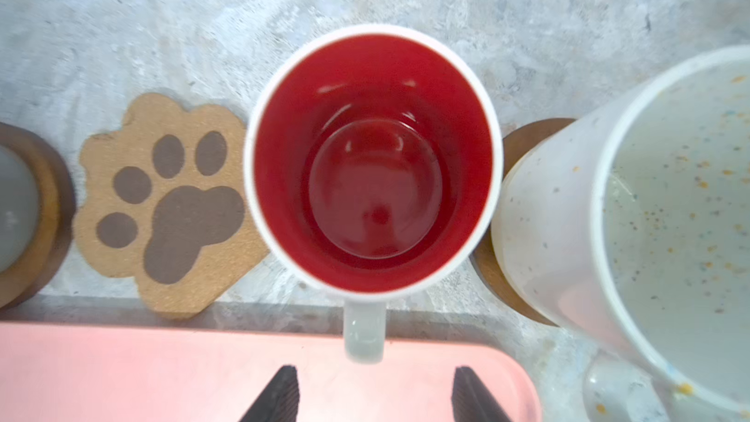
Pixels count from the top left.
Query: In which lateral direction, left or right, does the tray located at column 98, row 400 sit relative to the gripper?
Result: It's left for the tray located at column 98, row 400.
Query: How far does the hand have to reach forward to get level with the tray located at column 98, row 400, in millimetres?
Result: 55 mm more.
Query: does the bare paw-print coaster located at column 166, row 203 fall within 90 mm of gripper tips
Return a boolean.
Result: False
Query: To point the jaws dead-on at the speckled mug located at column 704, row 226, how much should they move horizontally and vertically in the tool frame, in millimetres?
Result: It's 143 mm right and 20 mm up in the gripper's frame.
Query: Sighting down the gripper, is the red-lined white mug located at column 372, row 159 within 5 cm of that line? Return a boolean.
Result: True
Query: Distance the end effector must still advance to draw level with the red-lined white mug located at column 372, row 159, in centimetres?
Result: Close to 10.7 cm.
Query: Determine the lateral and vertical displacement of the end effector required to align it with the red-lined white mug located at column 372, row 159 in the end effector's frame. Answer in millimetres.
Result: Shift 1 mm right and 30 mm up.
